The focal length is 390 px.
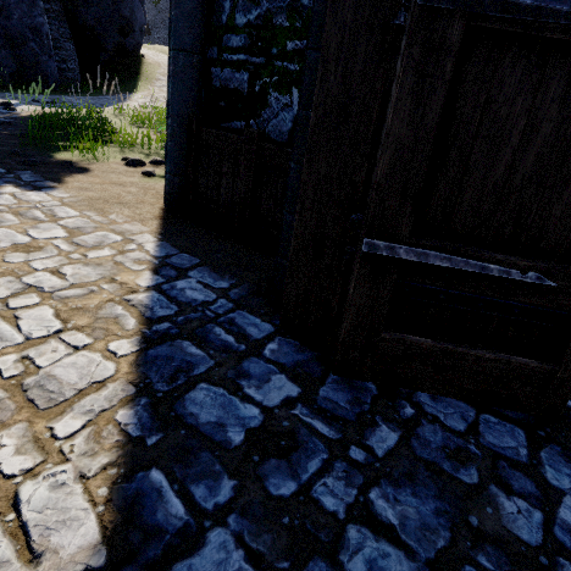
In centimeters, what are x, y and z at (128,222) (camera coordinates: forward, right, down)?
(426, -167, -70)

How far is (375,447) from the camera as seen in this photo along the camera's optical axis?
2.02 meters

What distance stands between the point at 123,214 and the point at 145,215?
23 centimetres

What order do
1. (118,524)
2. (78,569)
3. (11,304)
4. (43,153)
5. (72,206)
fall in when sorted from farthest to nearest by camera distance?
1. (43,153)
2. (72,206)
3. (11,304)
4. (118,524)
5. (78,569)

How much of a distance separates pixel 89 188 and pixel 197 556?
4813 millimetres

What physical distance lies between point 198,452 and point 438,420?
51.1 inches

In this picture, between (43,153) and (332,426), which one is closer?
(332,426)

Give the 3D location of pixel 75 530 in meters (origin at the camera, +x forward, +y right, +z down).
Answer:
(1.54, -0.74, 0.86)

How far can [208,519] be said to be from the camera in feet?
5.33

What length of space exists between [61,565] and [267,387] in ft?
3.68

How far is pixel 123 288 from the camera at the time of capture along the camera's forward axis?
10.00 ft

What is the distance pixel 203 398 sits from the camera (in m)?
2.17

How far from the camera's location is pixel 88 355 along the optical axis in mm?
2348

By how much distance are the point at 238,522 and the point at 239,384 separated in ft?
2.49

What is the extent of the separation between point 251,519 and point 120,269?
7.63 ft

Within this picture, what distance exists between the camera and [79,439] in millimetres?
1866

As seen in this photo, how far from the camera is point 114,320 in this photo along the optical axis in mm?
2677

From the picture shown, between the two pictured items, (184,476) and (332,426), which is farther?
(332,426)

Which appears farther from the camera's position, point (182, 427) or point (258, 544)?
point (182, 427)

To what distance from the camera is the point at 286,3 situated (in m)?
3.29

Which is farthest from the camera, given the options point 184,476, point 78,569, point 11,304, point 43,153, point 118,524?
point 43,153

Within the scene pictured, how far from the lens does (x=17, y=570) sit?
142cm

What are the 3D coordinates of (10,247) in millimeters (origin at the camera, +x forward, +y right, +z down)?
(3399, -2286, -345)
